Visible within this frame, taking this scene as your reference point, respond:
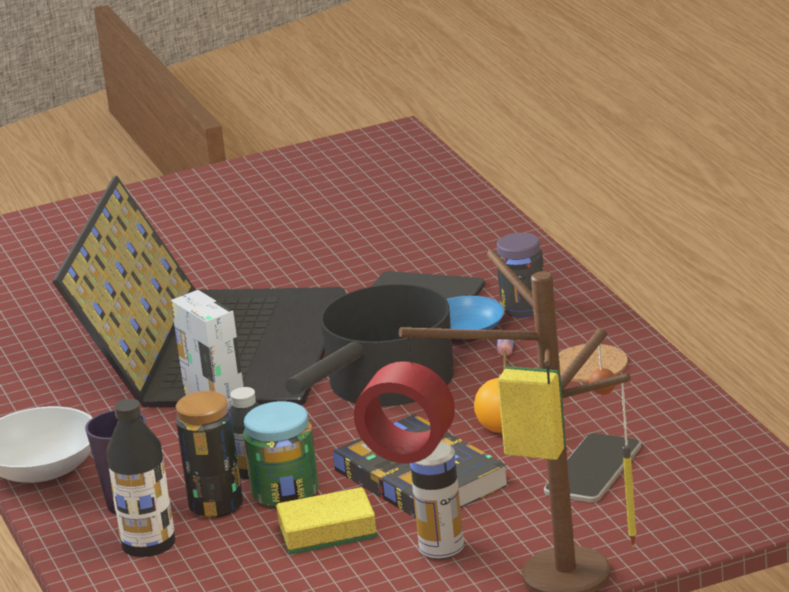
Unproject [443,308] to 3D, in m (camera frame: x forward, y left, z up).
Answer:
(3.751, -0.065, -0.017)

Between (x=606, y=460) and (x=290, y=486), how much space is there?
389 millimetres

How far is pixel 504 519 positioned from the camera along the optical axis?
340.5 centimetres

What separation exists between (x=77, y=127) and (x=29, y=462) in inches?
120.85

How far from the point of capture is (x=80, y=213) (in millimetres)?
4344

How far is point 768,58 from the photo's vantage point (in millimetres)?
6599

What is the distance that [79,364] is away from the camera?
3884 millimetres

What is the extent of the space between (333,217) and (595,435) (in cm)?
82.3

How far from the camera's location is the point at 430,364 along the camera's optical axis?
368.3 centimetres

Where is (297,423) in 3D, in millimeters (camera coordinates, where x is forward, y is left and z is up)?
(3443, 118, -155)

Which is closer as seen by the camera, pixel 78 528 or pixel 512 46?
pixel 78 528

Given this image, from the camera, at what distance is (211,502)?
3.46 meters

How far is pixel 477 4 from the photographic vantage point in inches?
279.89

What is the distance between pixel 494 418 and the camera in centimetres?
356.2

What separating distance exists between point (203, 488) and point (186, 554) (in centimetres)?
9.1

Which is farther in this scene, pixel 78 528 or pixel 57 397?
pixel 57 397
